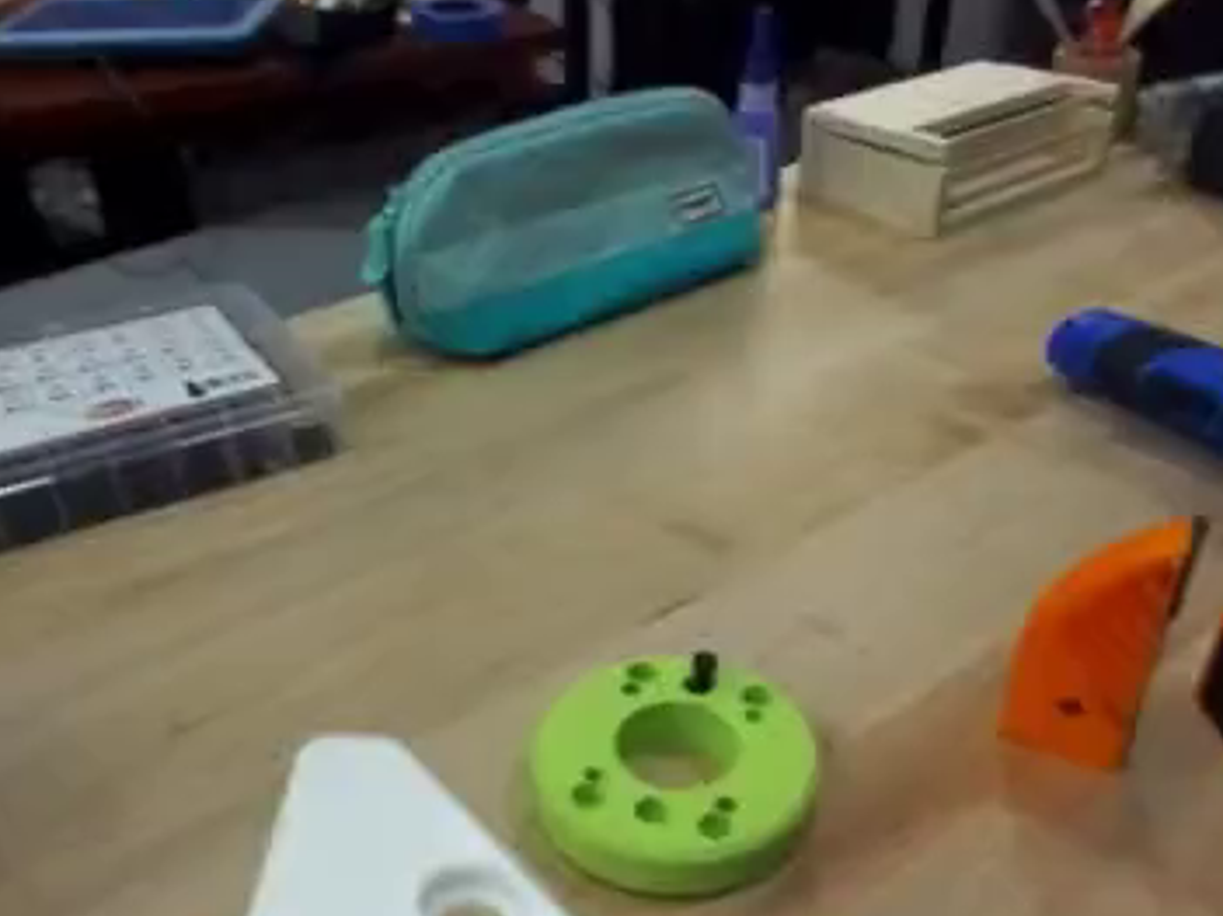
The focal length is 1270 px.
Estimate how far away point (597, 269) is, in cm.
66.6
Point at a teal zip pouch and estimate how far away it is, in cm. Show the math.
Location: (576, 214)
Edges: (524, 122), (595, 319)
Span in pixels = sqrt((595 - 524)^2 + (319 - 122)^2) = 209 px
Actual span ≈ 10.3 cm
Distance = focal length * actual span / span in pixels = 1270 * 10.3 / 209 = 62.6 cm
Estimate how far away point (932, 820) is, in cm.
39.5
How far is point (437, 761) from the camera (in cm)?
41.3
